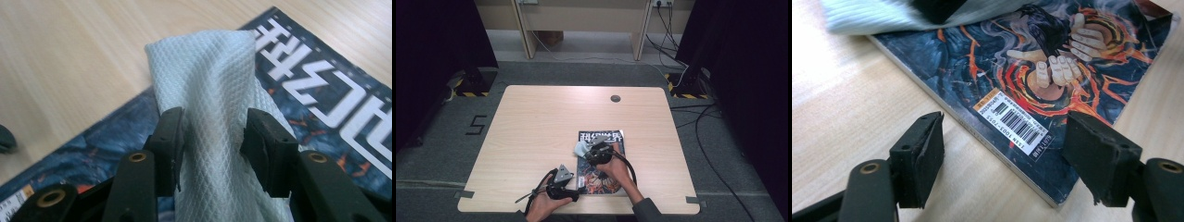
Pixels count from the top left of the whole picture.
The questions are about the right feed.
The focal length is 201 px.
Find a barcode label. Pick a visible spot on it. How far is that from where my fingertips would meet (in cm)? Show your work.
Where the fingertips would meet: pixel (1006, 122), depth: about 11.2 cm
Barcode label: pixel (1014, 121), depth: about 11.6 cm
Forward = object depth - fingertip depth = 11.6 - 11.2 = 0.4 cm
Right of the fingertips: about 0.5 cm
Down from the fingertips: about 0.0 cm
Distance = sqrt(forward^2 + right^2 + down^2) = sqrt(0.4^2 + 0.5^2 + 0.0^2) = 0.6 cm
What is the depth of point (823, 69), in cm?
12.6
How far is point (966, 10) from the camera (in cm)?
15.3
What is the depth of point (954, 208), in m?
0.095
